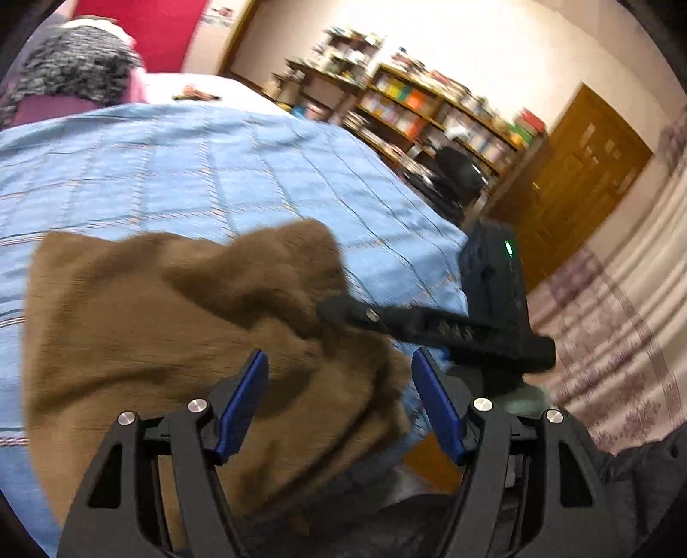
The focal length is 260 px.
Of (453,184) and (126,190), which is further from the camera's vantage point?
(453,184)

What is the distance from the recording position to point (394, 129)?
7.022ft

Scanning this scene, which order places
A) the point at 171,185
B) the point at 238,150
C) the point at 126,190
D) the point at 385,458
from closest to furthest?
1. the point at 385,458
2. the point at 126,190
3. the point at 171,185
4. the point at 238,150

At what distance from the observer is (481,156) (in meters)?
1.703

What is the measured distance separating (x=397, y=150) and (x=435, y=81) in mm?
782

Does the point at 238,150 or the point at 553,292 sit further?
the point at 553,292

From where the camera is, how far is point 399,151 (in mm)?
2194

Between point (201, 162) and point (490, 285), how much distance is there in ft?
1.661

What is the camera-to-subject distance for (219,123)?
20.44 inches

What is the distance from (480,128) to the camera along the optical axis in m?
1.651

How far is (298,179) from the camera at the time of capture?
52.6cm

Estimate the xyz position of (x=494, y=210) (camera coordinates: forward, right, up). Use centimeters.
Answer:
(191.4, 130.8, 62.0)

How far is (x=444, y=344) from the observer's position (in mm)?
134

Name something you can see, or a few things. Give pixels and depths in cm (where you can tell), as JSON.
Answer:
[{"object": "blue patterned bedspread", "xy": [180, 172], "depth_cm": 37.3}, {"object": "black chair", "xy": [455, 172], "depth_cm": 157.9}, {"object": "wooden door", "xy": [588, 172]}]

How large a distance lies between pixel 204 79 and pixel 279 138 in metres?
1.987

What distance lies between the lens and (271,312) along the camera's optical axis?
169 millimetres

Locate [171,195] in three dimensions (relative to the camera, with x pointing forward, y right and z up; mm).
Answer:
(328, -256, 134)

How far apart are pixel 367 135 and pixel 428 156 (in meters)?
0.685
